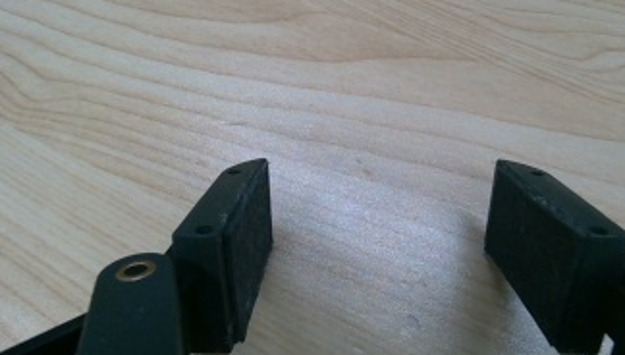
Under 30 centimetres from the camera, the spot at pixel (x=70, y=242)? Yes
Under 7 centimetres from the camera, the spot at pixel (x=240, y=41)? No
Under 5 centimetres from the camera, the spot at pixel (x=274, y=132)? No
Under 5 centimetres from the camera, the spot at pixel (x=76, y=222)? No
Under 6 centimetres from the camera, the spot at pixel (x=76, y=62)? No
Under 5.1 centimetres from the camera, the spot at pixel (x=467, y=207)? No
